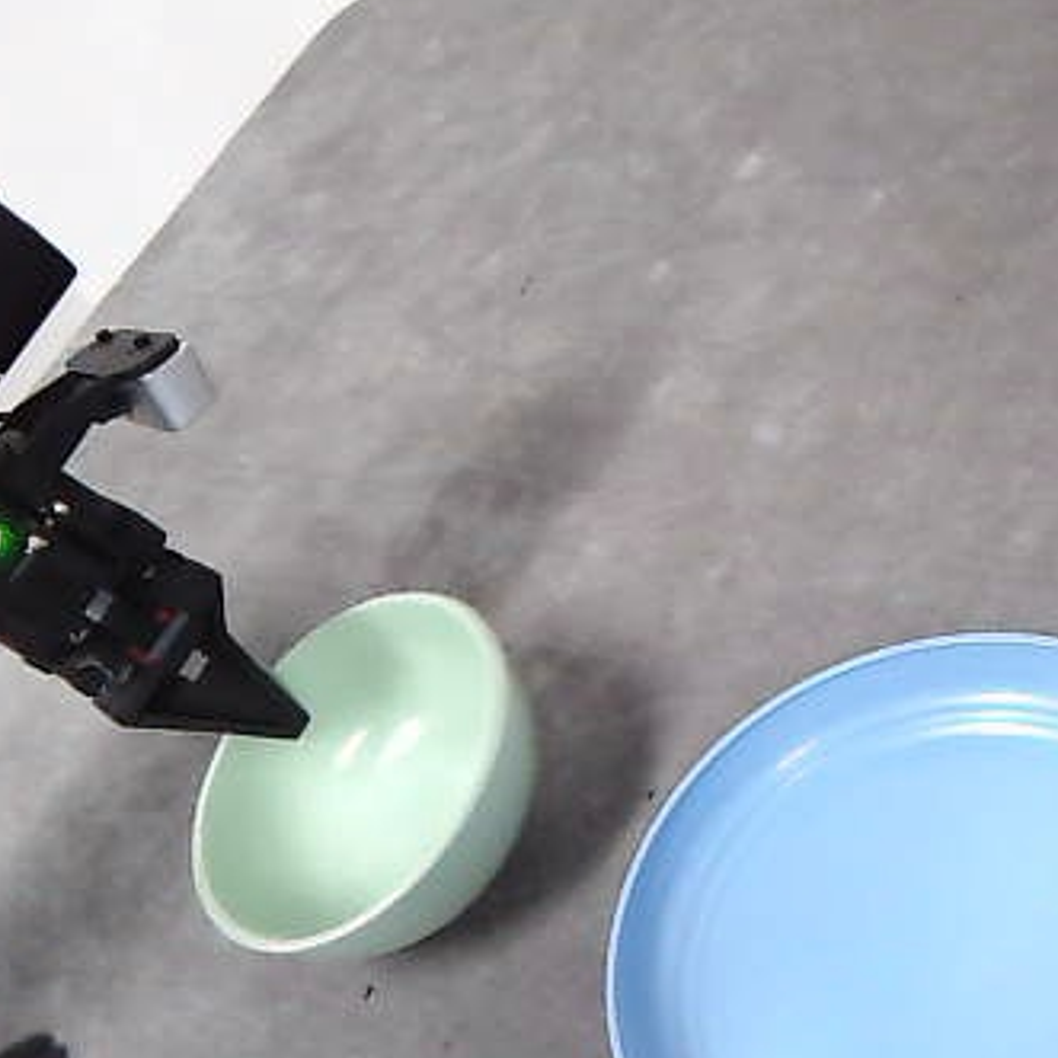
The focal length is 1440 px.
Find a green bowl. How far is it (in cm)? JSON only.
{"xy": [365, 778], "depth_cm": 53.0}
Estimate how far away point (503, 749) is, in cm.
46.3
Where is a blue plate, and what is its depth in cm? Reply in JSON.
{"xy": [973, 963], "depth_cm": 41.0}
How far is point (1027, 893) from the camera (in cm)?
41.4
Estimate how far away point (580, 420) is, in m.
0.63
